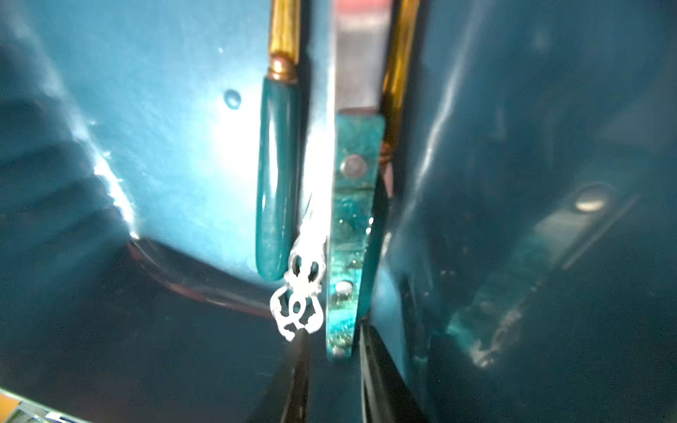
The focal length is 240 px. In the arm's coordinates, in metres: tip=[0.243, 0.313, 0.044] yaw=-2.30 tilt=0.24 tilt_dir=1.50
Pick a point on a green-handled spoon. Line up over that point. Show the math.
Green-handled spoon: pixel (274, 190)
Spot straight below the gripper: (337, 333)
Gap right in the picture ~ -0.024 m
Gap up in the picture ~ 0.054 m
Picture right, in the arm's axes = (cos(yaw), sin(yaw)) = (cos(-2.30), sin(-2.30)) = (-0.666, -0.746)
Picture up, in the arm's axes = (-sin(yaw), cos(yaw)) = (0.746, -0.666)
Move = gap right * picture right + gap up * picture up = -0.024 * (-0.666, -0.746) + 0.054 * (0.746, -0.666) = (0.056, -0.018) m
Goal = tip + move = (0.243, 0.313) + (0.056, -0.018) = (0.299, 0.295) m
Length of the move = sqrt(0.056**2 + (-0.018)**2) = 0.059 m
Lined up before the move (within 0.02 m)? 0.059 >= 0.02, so no
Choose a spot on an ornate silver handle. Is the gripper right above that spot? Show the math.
Ornate silver handle: pixel (297, 304)
Spot straight below the gripper: (337, 333)
Gap right in the picture ~ -0.020 m
Gap up in the picture ~ 0.000 m
Picture right, in the arm's axes = (cos(yaw), sin(yaw)) = (cos(-2.30), sin(-2.30)) = (-0.666, -0.746)
Picture up, in the arm's axes = (-sin(yaw), cos(yaw)) = (0.746, -0.666)
Move = gap right * picture right + gap up * picture up = -0.020 * (-0.666, -0.746) + 0.000 * (0.746, -0.666) = (0.013, 0.015) m
Goal = tip + move = (0.243, 0.313) + (0.013, 0.015) = (0.256, 0.328) m
Length of the move = sqrt(0.013**2 + 0.015**2) = 0.01985 m
Lined up (within 0.02 m)? 0.01985 < 0.02, so yes
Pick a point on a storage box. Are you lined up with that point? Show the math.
Storage box: pixel (164, 146)
Spot straight below the gripper: (337, 333)
Gap right in the picture ~ -0.071 m
Gap up in the picture ~ 0.061 m
Picture right, in the arm's axes = (cos(yaw), sin(yaw)) = (cos(-2.30), sin(-2.30)) = (-0.666, -0.746)
Picture up, in the arm's axes = (-sin(yaw), cos(yaw)) = (0.746, -0.666)
Move = gap right * picture right + gap up * picture up = -0.071 * (-0.666, -0.746) + 0.061 * (0.746, -0.666) = (0.093, 0.012) m
Goal = tip + move = (0.243, 0.313) + (0.093, 0.012) = (0.336, 0.325) m
Length of the move = sqrt(0.093**2 + 0.012**2) = 0.094 m
Lined up (within 0.02 m)? 0.094 >= 0.02, so no
